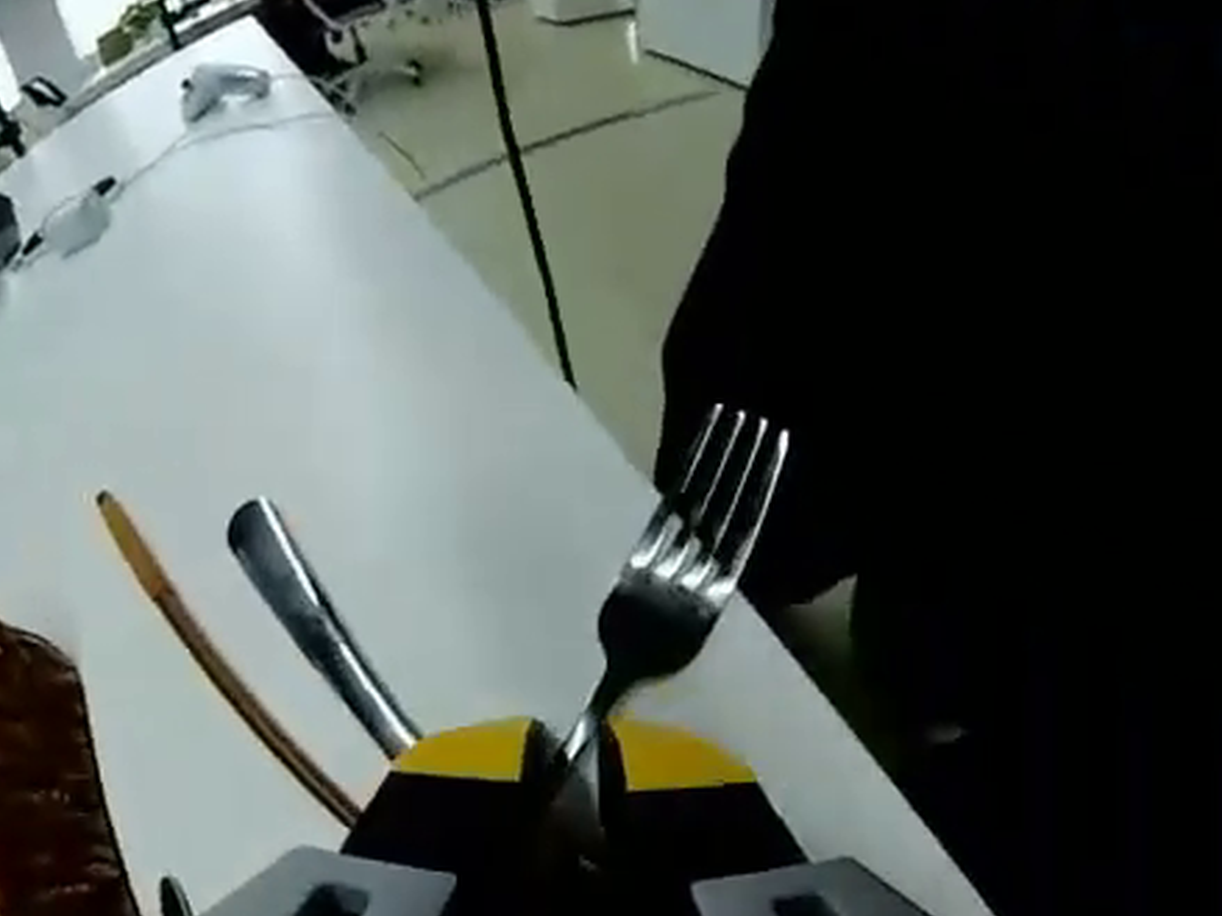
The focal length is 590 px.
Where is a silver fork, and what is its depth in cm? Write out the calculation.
Location: (666, 602)
Edges: (621, 575), (711, 626)
Size in pixels = √((711 − 621)² + (626 − 575)²) = 103 px
Physical size ≈ 2.5 cm
Distance from the camera = focal length × physical size / size in pixels = 590 × 2.5 / 103 = 14.3 cm
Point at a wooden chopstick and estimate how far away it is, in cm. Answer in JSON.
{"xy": [135, 549], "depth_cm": 15.5}
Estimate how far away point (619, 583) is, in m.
0.137
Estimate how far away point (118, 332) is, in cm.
23.5
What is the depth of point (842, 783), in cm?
10.6
